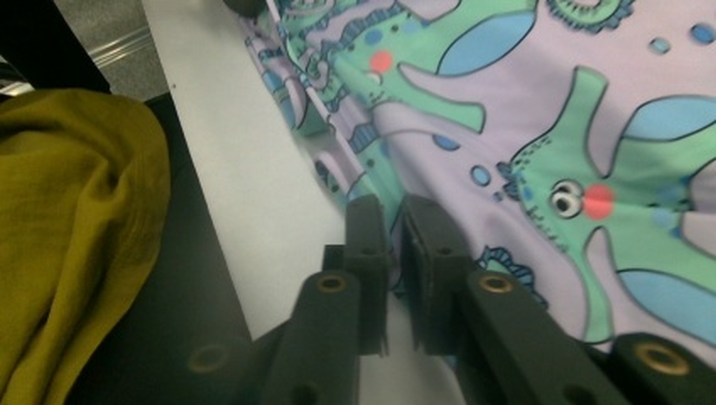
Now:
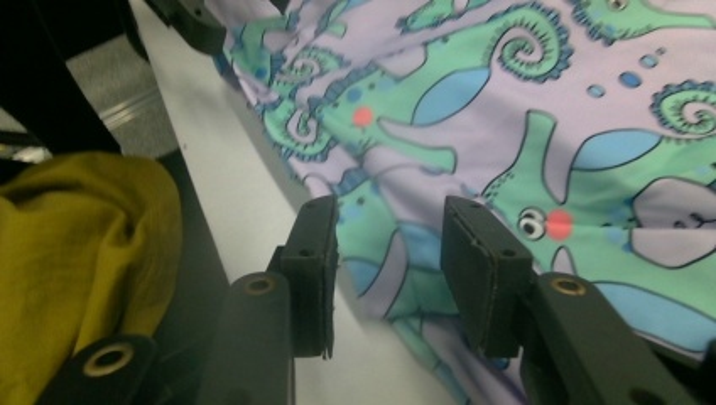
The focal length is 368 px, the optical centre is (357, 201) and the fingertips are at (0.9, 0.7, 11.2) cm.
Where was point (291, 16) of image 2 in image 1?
out of view
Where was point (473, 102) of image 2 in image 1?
[512, 52]
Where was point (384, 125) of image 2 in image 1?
[404, 73]
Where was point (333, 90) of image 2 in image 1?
[350, 32]
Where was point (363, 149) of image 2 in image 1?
[374, 104]
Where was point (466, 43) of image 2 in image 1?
out of view
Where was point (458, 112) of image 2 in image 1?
[493, 63]
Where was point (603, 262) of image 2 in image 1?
[645, 247]
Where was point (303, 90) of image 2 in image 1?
[316, 34]
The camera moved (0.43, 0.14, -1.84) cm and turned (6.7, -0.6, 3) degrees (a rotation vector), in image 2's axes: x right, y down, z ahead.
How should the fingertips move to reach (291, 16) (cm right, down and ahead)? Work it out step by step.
In image 1: out of view, so can't triangulate
Estimated depth ≈ 21.5 cm
Right of the camera = (x - centre x) · depth / focal length = (291 - 357) · 21.5 / 368 = -3.9 cm
Down from the camera = (y - centre y) · depth / focal length = (16 - 201) · 21.5 / 368 = -10.8 cm
From the fingertips = (right, down, depth) - fingertips = (-3.9, -10.8, 21.5) - (0.9, 0.7, 11.2) = (-4.8, -11.5, 10.3) cm
Between the fingers? no
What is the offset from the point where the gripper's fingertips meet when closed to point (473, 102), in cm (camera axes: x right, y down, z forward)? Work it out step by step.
In image 1: (512, 52)
Lens distortion: small
Corrected for the turn = (512, 52) rotated by (-6.7, 0.6, -3) degrees = (504, 92)
Parallax in x = 504 - 473 = 31 px
Pixels from centre = 504 - 357 = 147 px
Depth = (focal length · move right - pixels from centre · move ahead) / parallax = (368 · 0.43 - 147 · (-1.84)) / 31 = (158.24 - (-270.48)) / 31 = 428.72 / 31 = 13.8 cm
Right of the camera = (x - centre x) · depth / focal length = (473 - 357) · 13.8 / 368 = 4.4 cm
Down from the camera = (y - centre y) · depth / focal length = (102 - 201) · 13.8 / 368 = -3.7 cm
From the fingertips = (right, down, depth) - fingertips = (4.4, -3.7, 13.8) - (0.9, 0.7, 11.2) = (3.5, -4.4, 2.6) cm
Between the fingers? no
